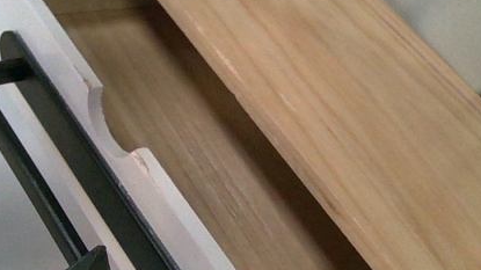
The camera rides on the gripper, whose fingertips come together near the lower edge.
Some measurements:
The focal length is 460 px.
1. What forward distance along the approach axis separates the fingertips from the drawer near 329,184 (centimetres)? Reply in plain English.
For the fingertips to be even with the drawer near 329,184, the arm must advance 12.7 cm.
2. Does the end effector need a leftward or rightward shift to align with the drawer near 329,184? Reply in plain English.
Aligning the TCP with the drawer near 329,184 requires a shift to the right.
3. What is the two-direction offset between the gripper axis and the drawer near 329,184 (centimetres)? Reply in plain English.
The alignment correction needed for the drawer near 329,184 in the gripper's own frame is 3.1 cm right and 6.5 cm down.
